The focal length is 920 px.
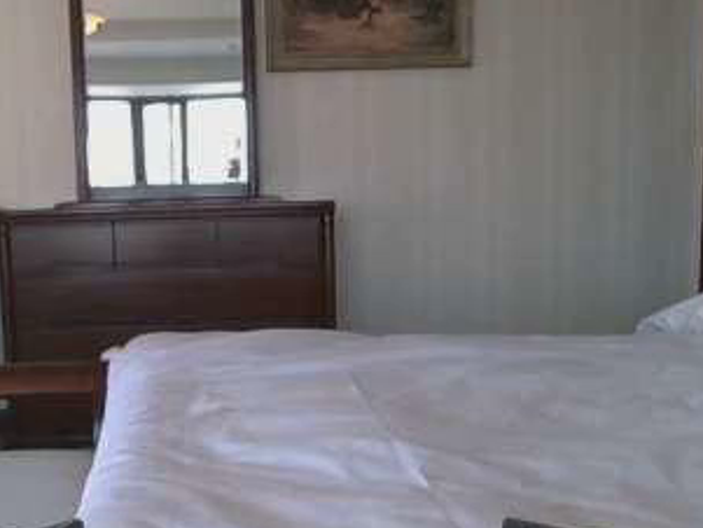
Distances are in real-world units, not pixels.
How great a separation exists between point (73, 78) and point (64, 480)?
239.1 centimetres

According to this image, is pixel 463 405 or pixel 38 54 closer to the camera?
pixel 463 405

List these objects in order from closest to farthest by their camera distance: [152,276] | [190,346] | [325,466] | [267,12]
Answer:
[325,466]
[190,346]
[152,276]
[267,12]

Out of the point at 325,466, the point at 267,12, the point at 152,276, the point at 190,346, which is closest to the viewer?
the point at 325,466

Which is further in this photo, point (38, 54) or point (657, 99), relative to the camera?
point (657, 99)

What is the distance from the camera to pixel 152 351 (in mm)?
1557

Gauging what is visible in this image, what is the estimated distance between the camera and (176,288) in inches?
123.48

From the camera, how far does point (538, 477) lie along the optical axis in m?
0.826

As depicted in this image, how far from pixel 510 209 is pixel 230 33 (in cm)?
131.2

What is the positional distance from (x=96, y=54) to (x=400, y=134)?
3.997ft

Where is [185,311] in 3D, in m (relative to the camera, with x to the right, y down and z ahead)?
(-0.575, 0.166, 3.145)

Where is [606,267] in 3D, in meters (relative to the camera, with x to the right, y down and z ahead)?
(1.028, 0.021, 3.911)

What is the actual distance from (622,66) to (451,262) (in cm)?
103.1

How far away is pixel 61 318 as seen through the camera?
3070 millimetres

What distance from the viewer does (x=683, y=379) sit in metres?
1.222

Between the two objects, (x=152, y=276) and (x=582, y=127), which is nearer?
(x=152, y=276)

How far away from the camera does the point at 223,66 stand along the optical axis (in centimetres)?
356.3

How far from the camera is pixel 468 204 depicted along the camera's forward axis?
3801 mm

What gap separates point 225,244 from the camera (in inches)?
124.48

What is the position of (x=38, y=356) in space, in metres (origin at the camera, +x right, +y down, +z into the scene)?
(-1.076, 0.316, 3.062)

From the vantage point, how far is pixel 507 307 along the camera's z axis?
3854 mm

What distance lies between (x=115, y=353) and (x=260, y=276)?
4.887 ft

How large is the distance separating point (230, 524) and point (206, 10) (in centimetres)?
309.4
